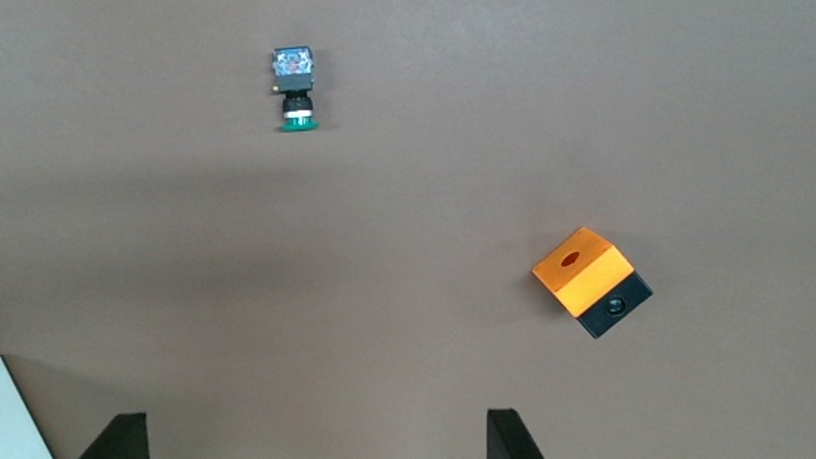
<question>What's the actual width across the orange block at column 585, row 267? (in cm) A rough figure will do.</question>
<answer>7</answer>
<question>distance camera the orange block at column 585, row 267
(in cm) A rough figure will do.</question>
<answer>54</answer>
